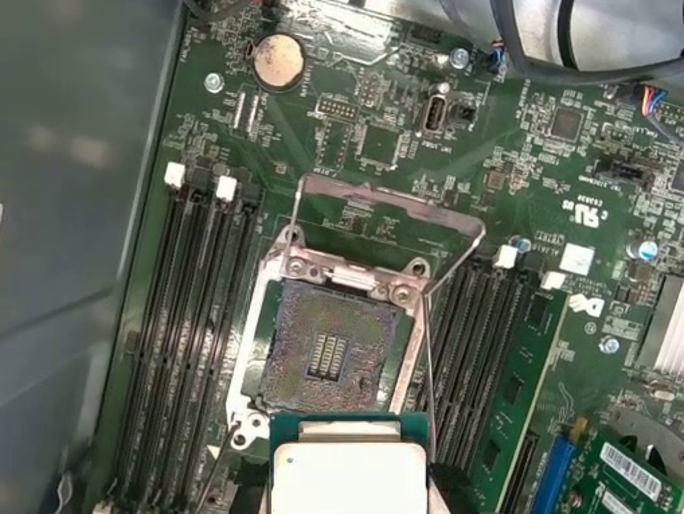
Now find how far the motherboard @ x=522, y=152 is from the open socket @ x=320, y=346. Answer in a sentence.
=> The open socket @ x=320, y=346 and the motherboard @ x=522, y=152 sit about 12.0 cm from each other.
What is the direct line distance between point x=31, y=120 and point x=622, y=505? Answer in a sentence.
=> The distance from point x=31, y=120 to point x=622, y=505 is 23.0 cm.
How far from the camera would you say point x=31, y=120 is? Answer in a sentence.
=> The range from the camera to point x=31, y=120 is 12.4 cm.
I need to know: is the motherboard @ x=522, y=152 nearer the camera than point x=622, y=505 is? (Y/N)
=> N.
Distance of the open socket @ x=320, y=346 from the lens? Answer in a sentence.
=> The estimated depth of the open socket @ x=320, y=346 from the camera is 22.9 cm.
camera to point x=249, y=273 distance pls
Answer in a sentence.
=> In camera coordinates, point x=249, y=273 has a depth of 22.8 cm.
